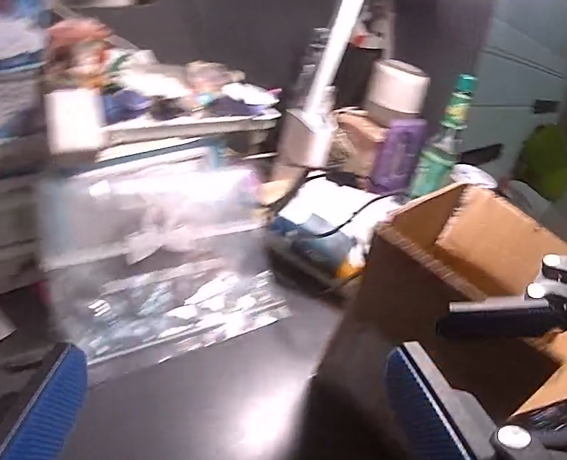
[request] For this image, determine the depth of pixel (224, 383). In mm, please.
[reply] approx. 363 mm
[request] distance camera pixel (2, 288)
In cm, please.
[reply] approx. 36.2 cm
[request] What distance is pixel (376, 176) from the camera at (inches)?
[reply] approx. 26.7 in
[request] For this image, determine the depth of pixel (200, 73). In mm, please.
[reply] approx. 487 mm
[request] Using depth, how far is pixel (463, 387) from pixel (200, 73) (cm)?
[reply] approx. 42.1 cm
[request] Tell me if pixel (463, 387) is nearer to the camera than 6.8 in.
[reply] no
